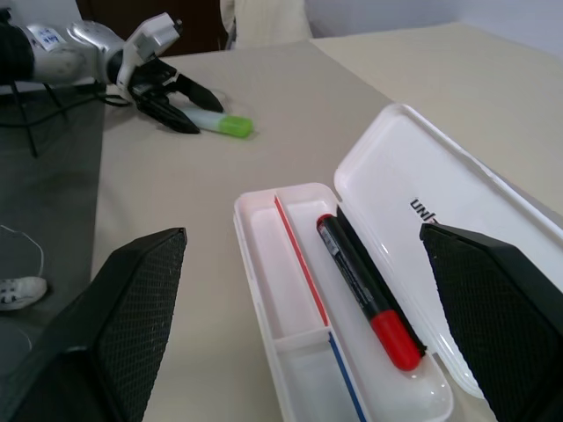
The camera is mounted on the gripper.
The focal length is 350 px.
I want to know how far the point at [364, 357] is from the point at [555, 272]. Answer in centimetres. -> 11.2 cm
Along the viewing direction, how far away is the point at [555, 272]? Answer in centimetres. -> 17.6 cm
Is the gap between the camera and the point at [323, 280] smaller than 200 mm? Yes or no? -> no
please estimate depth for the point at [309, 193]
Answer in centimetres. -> 31.1 cm
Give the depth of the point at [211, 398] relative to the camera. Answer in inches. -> 7.7 in
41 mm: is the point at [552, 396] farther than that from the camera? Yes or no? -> yes
